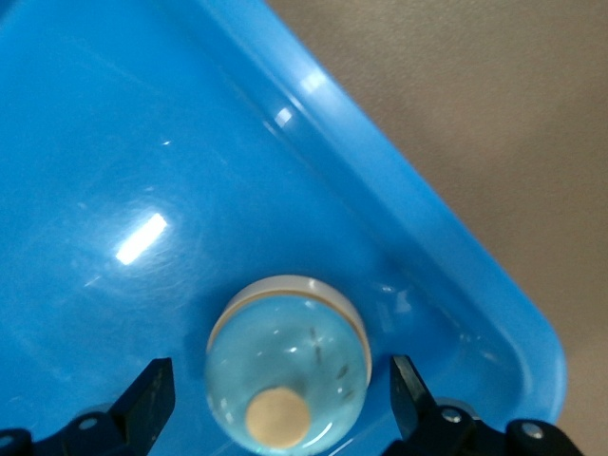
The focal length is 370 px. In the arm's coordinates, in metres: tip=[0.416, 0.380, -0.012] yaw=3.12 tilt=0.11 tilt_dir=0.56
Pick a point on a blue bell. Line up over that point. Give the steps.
Blue bell: pixel (287, 375)
Where the gripper would land: (282, 363)
Gap right in the image ≈ 0.009 m
Gap up in the image ≈ 0.021 m (measured in the arm's xy plane; from this camera angle, the point appears below the landing spot)
Image right, in the arm's axes = (cos(yaw), sin(yaw)) = (cos(3.12), sin(3.12)) = (-1.000, 0.022)
Image up, in the arm's axes = (-sin(yaw), cos(yaw)) = (-0.022, -1.000)
Move = gap right × image right + gap up × image up = 0.009 × (-1.000, 0.022) + 0.021 × (-0.022, -1.000) = (-0.009, -0.021) m
New position = tip + move = (0.416, 0.380) + (-0.009, -0.021) = (0.407, 0.359) m
Length of the move = √((-0.009)² + (-0.021)²) = 0.023 m
Lined up before moving (within 0.02 m)? 0.023 ≥ 0.02, so no
